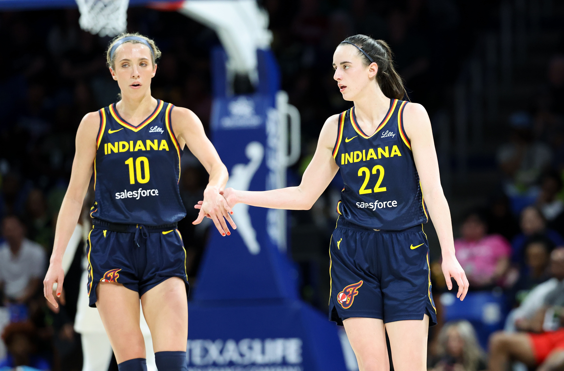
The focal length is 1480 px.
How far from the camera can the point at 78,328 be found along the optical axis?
10961 millimetres

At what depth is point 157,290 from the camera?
8.13 meters

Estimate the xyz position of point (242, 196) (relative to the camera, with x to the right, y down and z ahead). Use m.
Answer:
(-0.23, 0.07, 8.52)

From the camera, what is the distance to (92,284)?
822 centimetres

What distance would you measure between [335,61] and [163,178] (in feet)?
3.92

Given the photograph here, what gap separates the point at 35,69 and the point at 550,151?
962 cm

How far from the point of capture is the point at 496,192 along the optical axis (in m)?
20.4

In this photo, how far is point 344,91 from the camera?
8141mm

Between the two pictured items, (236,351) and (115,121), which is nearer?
(115,121)

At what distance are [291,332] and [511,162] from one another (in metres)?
8.94

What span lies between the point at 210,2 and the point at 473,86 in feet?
38.7

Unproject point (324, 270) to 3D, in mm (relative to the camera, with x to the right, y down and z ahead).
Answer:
(600, 1183, 20656)

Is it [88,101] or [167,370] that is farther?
[88,101]

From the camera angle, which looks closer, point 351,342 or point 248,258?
point 351,342

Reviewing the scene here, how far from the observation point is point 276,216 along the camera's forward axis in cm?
1562

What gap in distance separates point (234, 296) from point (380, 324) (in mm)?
6874

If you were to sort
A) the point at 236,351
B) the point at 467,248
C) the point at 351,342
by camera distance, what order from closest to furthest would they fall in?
the point at 351,342 < the point at 236,351 < the point at 467,248

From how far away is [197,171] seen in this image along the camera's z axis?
69.1 ft

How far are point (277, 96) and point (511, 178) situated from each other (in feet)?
22.4

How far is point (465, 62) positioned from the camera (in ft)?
88.4

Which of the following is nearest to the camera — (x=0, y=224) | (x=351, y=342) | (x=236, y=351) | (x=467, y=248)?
(x=351, y=342)

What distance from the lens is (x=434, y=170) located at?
25.6 feet

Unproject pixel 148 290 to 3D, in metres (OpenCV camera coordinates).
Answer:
(-0.74, 0.58, 8.18)
